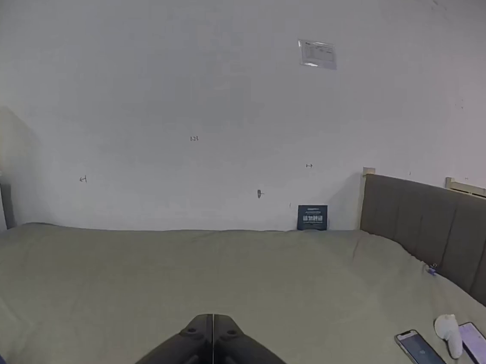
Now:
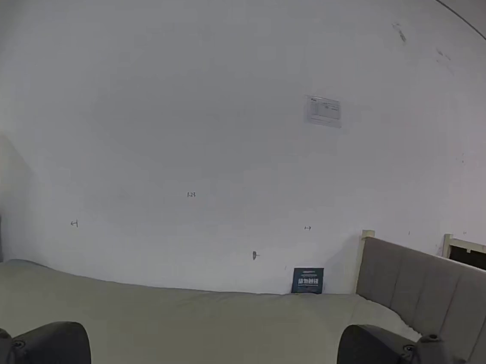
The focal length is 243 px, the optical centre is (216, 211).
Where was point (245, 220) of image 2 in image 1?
[248, 161]
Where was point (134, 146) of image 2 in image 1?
[135, 98]
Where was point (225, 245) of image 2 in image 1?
[229, 185]
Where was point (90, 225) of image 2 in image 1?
[98, 178]
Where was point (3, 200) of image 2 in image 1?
[11, 169]
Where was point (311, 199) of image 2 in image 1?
[311, 139]
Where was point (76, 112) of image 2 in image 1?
[76, 74]
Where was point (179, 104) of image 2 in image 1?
[176, 55]
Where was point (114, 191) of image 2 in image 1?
[119, 143]
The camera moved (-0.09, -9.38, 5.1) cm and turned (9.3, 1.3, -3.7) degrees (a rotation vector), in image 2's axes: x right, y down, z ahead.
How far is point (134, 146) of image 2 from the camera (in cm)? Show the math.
In image 1: (135, 98)
Lens distortion: too large to triangulate
Depth by eye ≈ 116.5 cm
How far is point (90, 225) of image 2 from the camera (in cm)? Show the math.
In image 1: (98, 178)
Lens distortion: too large to triangulate
Depth by eye ≈ 118.6 cm
